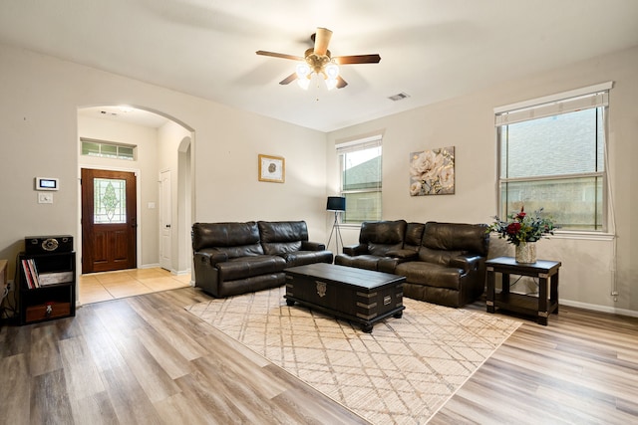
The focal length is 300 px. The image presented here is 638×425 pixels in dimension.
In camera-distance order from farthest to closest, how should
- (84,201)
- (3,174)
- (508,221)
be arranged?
(84,201), (508,221), (3,174)

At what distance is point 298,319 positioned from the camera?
3215 millimetres

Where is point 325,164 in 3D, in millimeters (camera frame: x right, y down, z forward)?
(142, -1052, 6680)

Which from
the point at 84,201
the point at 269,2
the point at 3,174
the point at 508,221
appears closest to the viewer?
the point at 269,2

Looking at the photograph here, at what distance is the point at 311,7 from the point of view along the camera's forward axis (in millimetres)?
2609

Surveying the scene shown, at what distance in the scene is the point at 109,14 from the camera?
2707 millimetres

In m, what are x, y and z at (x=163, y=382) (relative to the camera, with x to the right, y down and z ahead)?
(-1.05, 1.15, 2.05)

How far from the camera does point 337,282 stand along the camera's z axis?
3.09 metres

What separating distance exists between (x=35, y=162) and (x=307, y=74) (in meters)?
3.18

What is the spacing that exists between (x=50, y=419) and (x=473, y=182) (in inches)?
194

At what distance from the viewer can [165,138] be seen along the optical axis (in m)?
6.14

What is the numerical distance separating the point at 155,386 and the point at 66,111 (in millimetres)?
3383

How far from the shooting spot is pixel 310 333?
286 centimetres

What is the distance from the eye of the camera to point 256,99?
475 cm

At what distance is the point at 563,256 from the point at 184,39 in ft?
16.3

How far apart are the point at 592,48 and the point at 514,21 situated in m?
1.22

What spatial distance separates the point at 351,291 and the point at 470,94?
348 cm

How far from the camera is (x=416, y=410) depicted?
5.79ft

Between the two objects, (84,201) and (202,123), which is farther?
(84,201)

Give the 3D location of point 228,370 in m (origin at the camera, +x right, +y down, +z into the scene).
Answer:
(-0.66, 1.16, 2.22)

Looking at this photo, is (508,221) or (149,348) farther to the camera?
(508,221)

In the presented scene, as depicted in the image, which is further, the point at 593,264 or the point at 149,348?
the point at 593,264

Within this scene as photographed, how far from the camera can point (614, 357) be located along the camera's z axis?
237 cm
